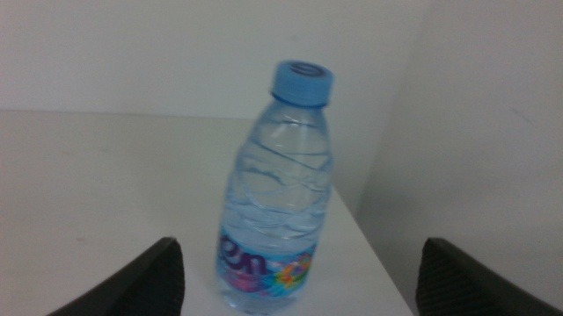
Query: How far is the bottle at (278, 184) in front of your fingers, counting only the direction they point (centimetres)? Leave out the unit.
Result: 10.0
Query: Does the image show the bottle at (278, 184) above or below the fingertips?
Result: Above
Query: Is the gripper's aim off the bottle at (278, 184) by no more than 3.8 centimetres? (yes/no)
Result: Yes
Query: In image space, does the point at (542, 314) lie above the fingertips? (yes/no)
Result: No
